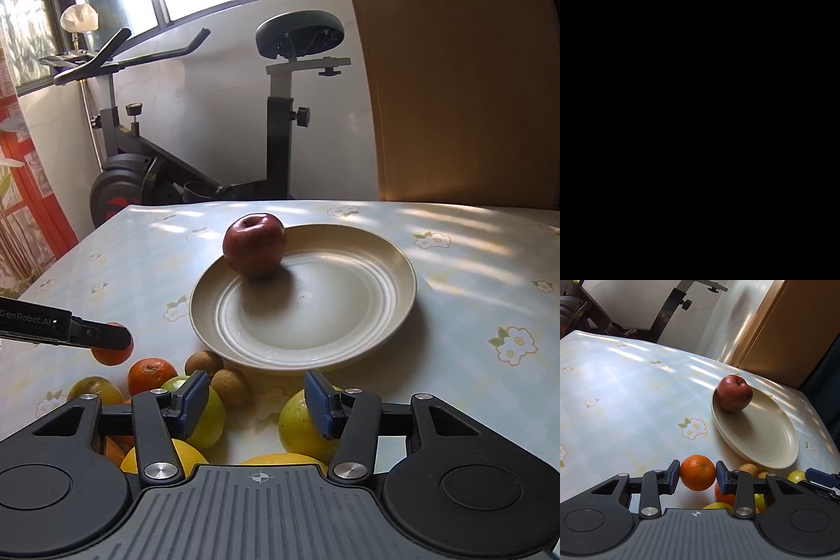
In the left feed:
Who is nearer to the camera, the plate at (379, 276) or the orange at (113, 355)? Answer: the orange
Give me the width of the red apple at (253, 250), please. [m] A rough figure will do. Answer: approx. 0.06 m
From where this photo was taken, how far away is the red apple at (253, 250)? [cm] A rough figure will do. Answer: approx. 29 cm
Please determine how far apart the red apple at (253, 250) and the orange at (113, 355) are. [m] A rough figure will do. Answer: approx. 0.15 m
